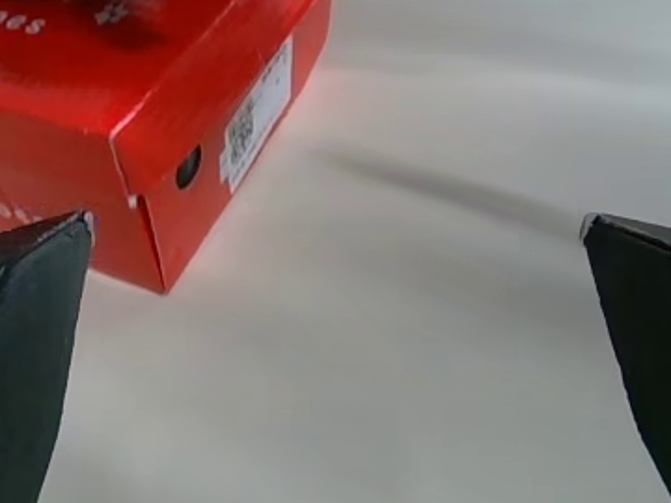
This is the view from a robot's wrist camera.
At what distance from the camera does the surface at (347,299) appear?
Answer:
Roughly 10.0 in.
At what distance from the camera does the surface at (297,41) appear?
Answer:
Roughly 11.1 in.
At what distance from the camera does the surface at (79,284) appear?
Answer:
Roughly 3.8 in.
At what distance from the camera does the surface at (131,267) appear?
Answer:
Roughly 9.6 in.
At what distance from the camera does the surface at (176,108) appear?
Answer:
Roughly 8.4 in.
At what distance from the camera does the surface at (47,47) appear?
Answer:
Roughly 8.5 in.
